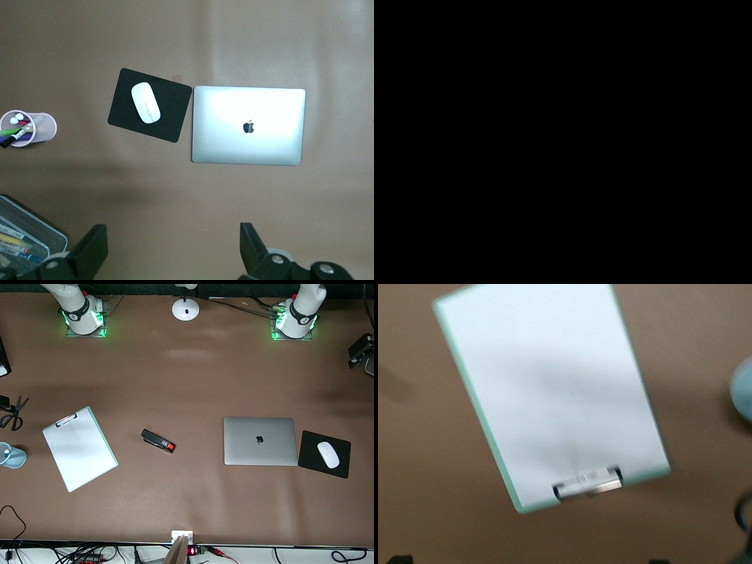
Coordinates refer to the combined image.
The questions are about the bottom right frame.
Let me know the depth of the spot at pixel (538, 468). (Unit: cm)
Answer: Close to 54.6 cm.
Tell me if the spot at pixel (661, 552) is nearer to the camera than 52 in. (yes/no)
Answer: yes
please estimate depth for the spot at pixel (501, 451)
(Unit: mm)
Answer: I'd estimate 548 mm.
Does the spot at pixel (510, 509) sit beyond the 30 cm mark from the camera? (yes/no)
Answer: yes
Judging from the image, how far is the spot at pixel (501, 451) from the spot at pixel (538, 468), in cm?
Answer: About 5.5 cm apart.
